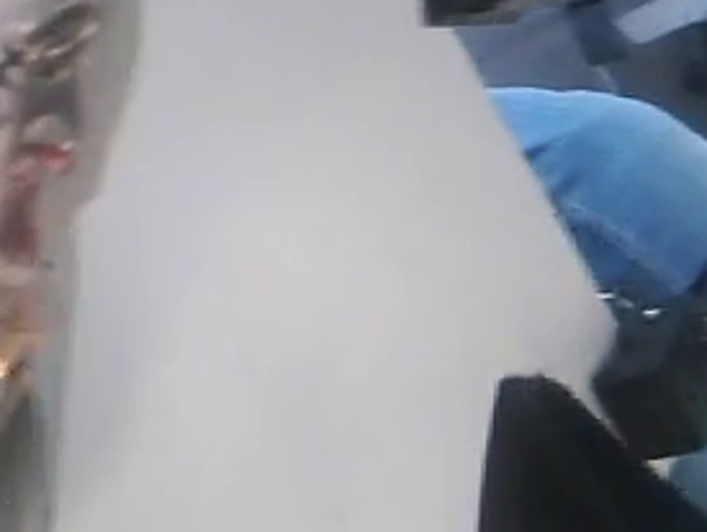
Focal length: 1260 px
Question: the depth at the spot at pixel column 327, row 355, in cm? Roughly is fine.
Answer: 46 centimeters.

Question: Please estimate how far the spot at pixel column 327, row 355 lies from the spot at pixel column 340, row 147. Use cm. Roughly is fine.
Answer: 9 centimeters.

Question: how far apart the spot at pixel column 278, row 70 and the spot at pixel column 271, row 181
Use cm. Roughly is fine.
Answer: 5 centimeters.

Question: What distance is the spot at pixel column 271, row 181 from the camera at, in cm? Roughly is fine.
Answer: 46 centimeters.

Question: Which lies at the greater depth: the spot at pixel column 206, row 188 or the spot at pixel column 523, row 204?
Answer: The spot at pixel column 523, row 204.

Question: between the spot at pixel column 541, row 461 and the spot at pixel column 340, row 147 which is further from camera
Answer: The spot at pixel column 340, row 147.

